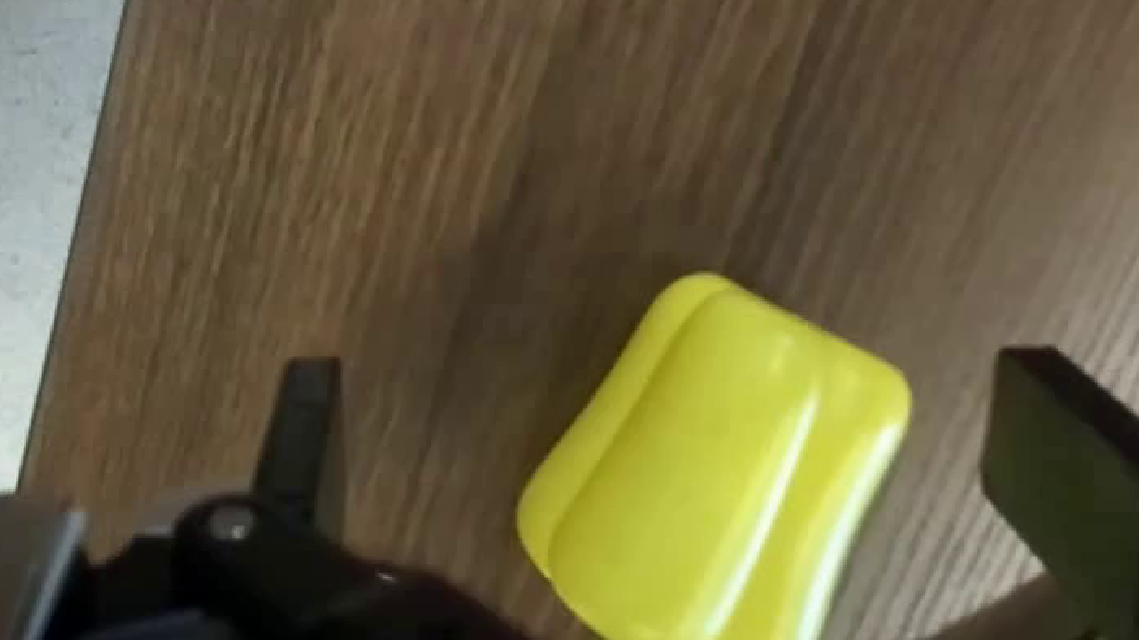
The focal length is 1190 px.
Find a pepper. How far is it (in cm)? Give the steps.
Location: (730, 475)
Edge pixels: (577, 415), (846, 556)
Size in the image = sqrt((846 - 577)^2 + (556 - 415)^2) = 304 px
Real size: about 5.0 cm
Distance = focal length * real size / size in the image = 1190 * 5.0 / 304 = 19.6 cm
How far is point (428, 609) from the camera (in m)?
0.093
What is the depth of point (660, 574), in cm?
19.1
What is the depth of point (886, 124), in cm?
21.1
